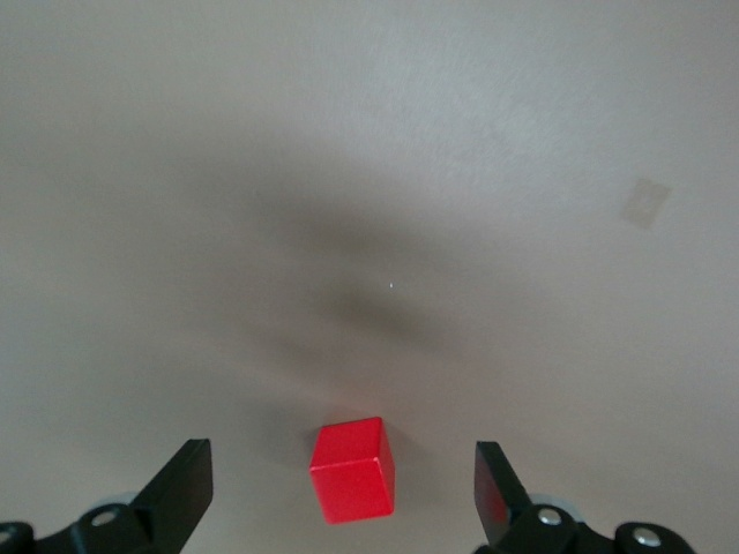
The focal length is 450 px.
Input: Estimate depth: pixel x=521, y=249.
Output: 0.281 m
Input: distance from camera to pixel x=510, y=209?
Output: 0.273 m
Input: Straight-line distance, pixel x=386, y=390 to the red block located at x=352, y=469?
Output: 0.059 m
